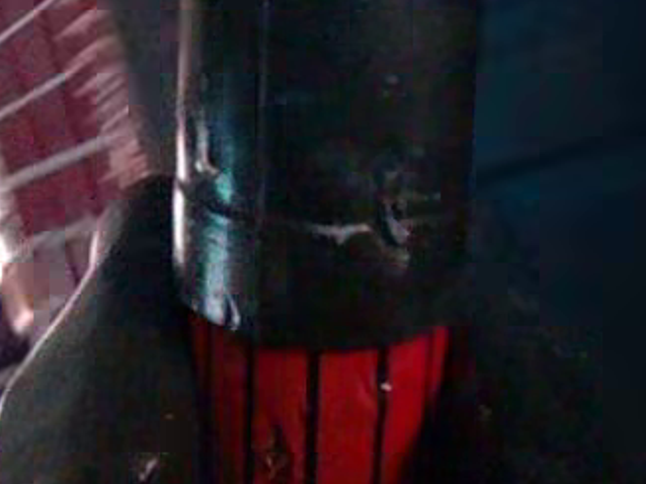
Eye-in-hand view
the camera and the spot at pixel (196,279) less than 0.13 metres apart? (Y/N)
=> Y
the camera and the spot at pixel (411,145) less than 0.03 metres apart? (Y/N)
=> N
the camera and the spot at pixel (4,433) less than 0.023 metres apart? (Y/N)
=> N
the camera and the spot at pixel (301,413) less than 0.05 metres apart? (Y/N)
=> N
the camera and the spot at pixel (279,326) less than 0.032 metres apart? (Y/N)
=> N
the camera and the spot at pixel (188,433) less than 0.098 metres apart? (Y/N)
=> Y
